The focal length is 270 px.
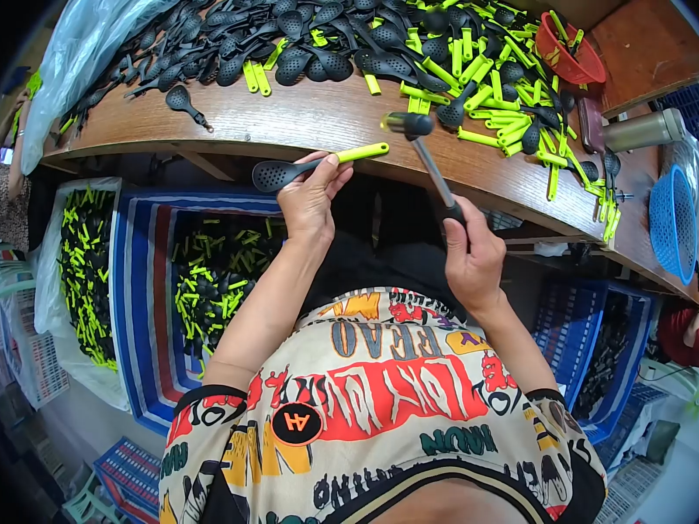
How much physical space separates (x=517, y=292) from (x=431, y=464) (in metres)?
1.205

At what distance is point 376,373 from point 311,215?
0.607 ft

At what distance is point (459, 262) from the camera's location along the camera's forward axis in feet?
0.874

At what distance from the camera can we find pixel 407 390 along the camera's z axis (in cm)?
21.0

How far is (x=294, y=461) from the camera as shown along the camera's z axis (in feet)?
0.477

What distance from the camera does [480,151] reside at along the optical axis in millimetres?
337

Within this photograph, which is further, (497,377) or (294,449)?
(497,377)

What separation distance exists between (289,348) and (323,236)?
13.9 cm

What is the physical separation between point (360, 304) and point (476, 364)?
16.9cm

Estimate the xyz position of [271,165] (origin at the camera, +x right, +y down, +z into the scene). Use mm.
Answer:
(-102, -125, 321)

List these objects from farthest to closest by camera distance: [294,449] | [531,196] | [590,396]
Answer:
[590,396]
[531,196]
[294,449]

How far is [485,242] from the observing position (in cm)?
24.3

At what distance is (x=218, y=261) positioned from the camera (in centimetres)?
95.4

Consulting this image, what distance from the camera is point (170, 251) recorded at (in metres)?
0.930

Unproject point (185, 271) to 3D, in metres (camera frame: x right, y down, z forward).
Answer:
(-0.674, 0.032, 0.955)

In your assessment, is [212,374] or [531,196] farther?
[531,196]

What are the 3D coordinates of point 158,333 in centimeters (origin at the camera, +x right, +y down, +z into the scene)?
(-78.9, 28.1, 86.8)

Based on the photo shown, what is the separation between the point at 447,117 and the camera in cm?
33.3

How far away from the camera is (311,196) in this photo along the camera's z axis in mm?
306

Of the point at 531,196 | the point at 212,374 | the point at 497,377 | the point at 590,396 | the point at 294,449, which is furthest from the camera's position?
the point at 590,396

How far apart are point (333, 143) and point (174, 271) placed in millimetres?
994

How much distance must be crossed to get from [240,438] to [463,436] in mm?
171

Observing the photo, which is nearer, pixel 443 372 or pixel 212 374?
pixel 443 372
